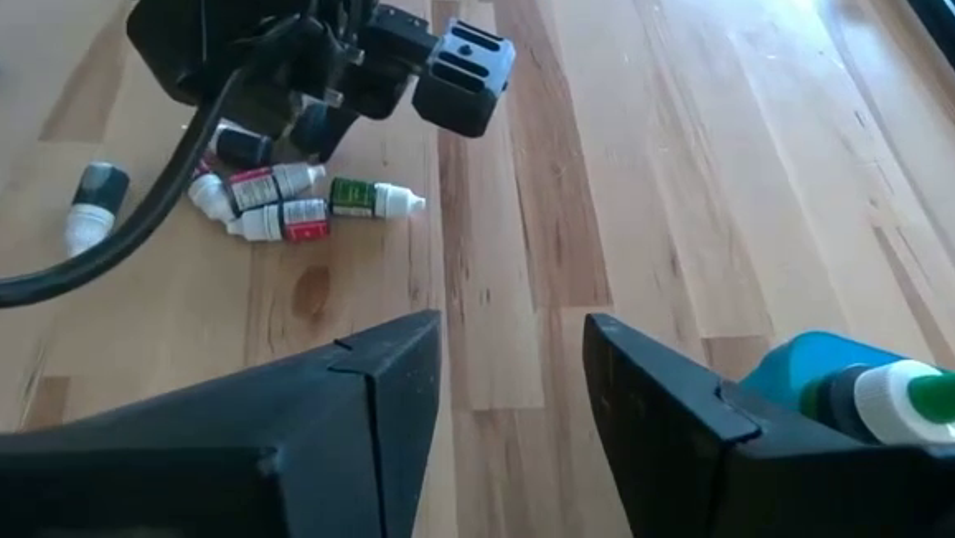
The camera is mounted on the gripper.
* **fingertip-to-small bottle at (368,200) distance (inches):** 7
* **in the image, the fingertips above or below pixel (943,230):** below
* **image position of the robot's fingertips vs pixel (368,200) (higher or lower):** lower
